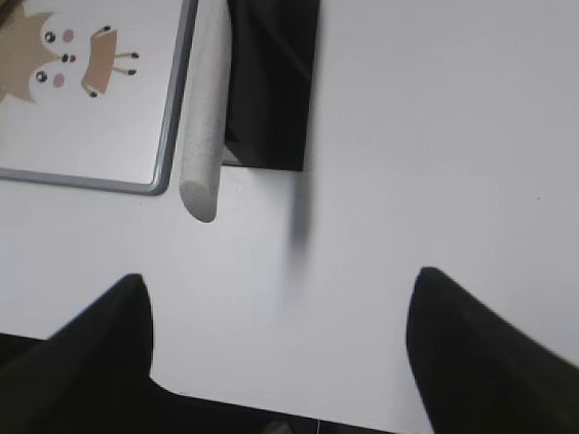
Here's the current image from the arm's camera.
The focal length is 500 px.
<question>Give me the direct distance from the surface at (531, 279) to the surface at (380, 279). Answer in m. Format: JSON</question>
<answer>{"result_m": 0.107}</answer>
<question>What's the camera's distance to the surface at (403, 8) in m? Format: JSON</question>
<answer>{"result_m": 0.410}</answer>
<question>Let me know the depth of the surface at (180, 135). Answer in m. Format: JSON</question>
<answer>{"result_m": 0.422}</answer>
